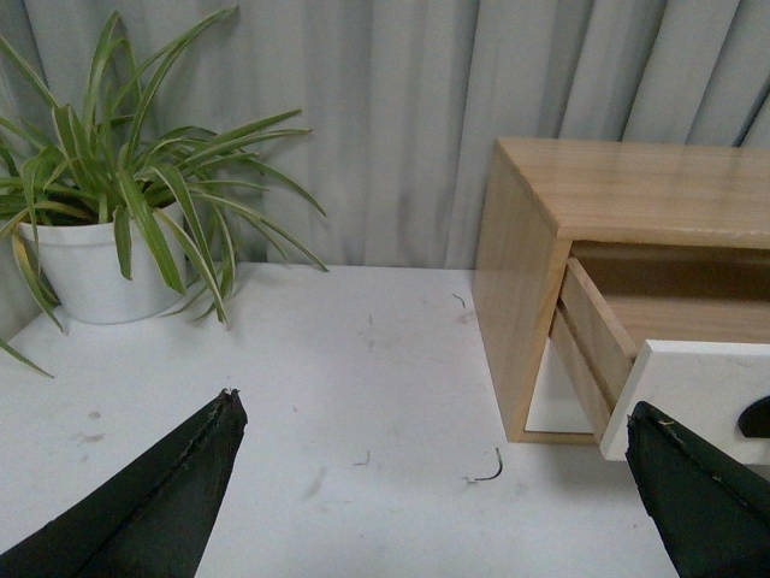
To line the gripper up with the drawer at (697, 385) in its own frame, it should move 143 millimeters to the right and 85 millimeters down.
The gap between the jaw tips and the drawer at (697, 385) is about 195 millimeters.
